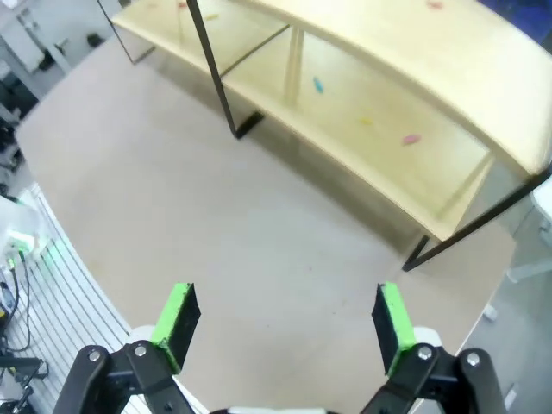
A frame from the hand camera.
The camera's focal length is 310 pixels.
Check which of the shelves seen at (389, 52) and pixel (34, 257) is farther from the camera.

pixel (34, 257)

Is pixel (216, 180) nearer to the point the photo was taken from than pixel (458, 183)?

No

Is pixel (348, 243) farther from the camera than pixel (28, 344), or is it the other way around?

pixel (28, 344)

If you measured from the camera, would pixel (73, 375) or pixel (291, 138) be closer?

pixel (73, 375)

What's the straight distance from the shelves seen at (389, 52) over to pixel (34, 257)? Use centimeters. Number only.

95.0

